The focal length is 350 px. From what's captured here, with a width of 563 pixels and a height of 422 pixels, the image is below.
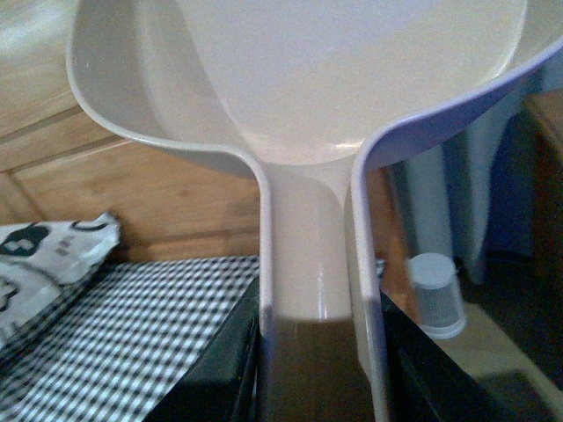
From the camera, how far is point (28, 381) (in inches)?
21.26

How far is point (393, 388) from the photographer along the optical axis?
0.245 feet

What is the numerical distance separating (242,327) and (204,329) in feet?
1.516

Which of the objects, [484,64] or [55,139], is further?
[55,139]

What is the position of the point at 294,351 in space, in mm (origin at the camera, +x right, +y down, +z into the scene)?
(3, 33, 85)

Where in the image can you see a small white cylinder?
[436, 294]

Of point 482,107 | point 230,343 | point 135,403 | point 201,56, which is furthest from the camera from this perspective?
point 135,403

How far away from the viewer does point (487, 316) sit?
0.951m

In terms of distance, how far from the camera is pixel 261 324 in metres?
0.081

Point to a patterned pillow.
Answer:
(43, 254)

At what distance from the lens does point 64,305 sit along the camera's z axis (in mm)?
645

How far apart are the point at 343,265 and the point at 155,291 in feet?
1.999

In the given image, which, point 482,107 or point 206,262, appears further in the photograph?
point 206,262

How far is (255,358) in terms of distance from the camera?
0.247 ft

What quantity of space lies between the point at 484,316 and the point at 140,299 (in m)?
0.881

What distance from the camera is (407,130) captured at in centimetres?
9.2

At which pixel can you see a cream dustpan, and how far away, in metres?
(335, 79), 0.177 metres

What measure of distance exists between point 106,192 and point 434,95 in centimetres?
70.6

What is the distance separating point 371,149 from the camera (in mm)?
91

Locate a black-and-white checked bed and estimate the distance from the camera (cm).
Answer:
[133, 326], 56.6 cm

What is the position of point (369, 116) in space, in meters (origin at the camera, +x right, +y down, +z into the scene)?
(0.042, -0.048, 0.168)
